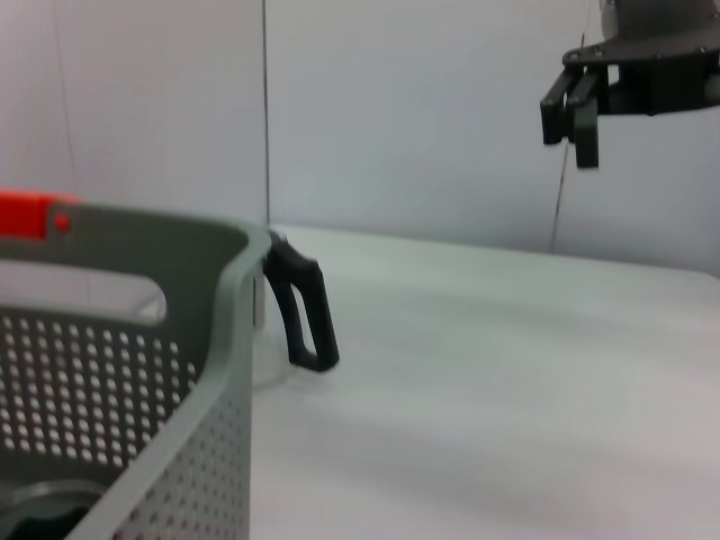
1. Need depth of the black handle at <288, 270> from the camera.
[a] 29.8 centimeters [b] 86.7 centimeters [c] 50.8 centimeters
c
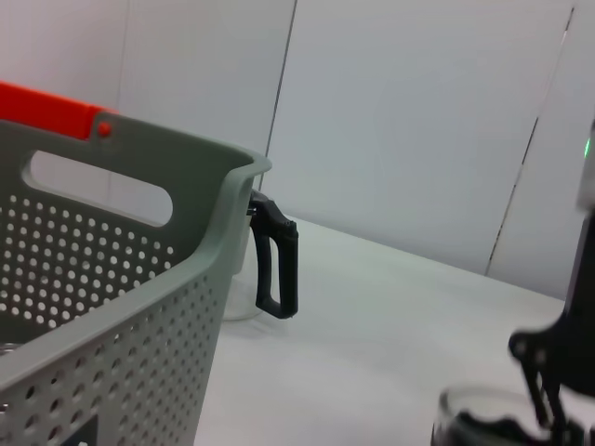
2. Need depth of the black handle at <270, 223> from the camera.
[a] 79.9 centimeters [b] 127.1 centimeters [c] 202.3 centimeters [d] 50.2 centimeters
d
